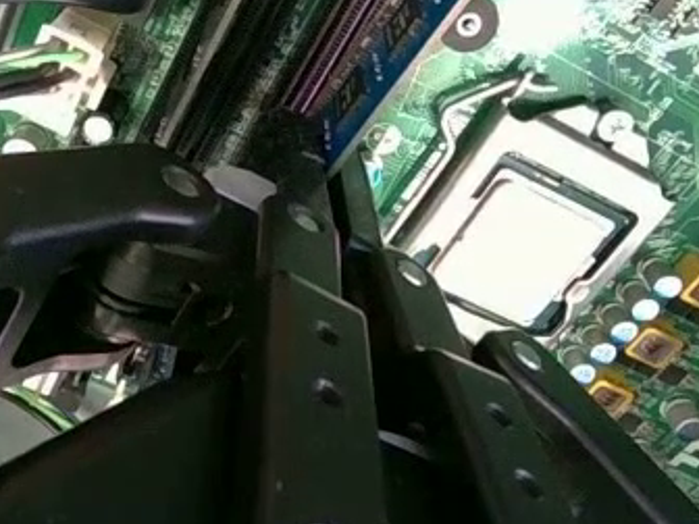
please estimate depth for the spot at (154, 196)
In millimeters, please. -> ~109 mm
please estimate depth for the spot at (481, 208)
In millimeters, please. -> ~185 mm
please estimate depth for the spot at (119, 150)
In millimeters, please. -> ~112 mm
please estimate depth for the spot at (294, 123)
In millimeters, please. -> ~164 mm
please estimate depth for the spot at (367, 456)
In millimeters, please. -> ~83 mm
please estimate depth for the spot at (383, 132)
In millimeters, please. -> ~178 mm
